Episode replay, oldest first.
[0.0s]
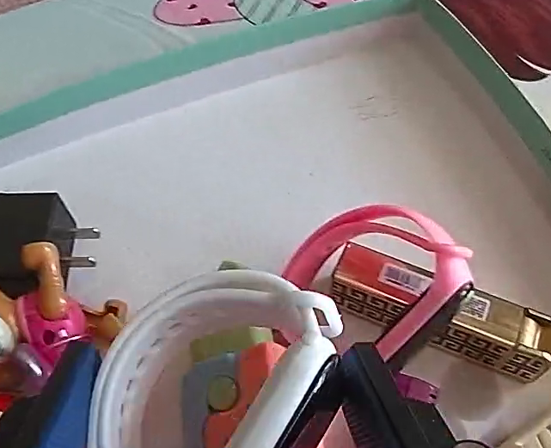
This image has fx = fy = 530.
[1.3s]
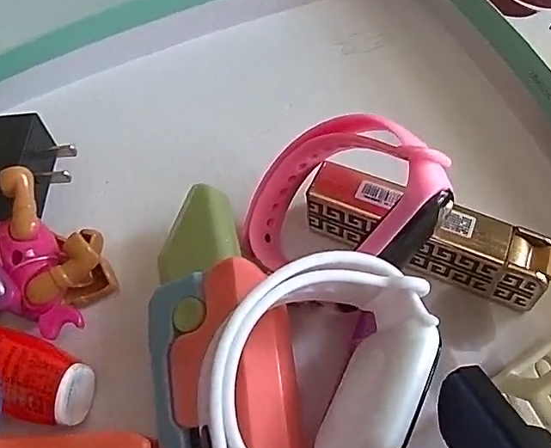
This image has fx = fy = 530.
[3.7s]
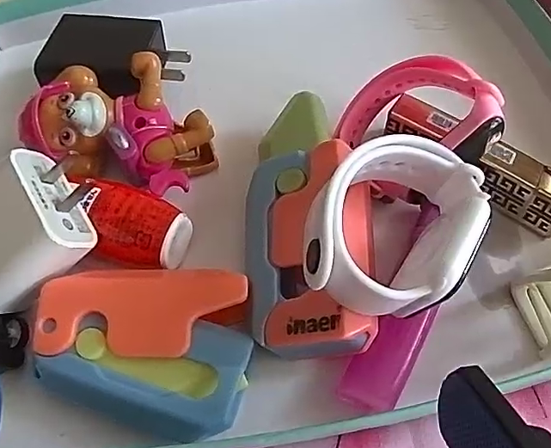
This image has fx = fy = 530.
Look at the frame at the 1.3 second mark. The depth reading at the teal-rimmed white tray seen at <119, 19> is 0.219 m.
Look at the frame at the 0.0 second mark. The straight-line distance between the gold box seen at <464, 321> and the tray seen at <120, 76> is 0.173 m.
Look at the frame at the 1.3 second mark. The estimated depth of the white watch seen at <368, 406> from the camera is 0.109 m.
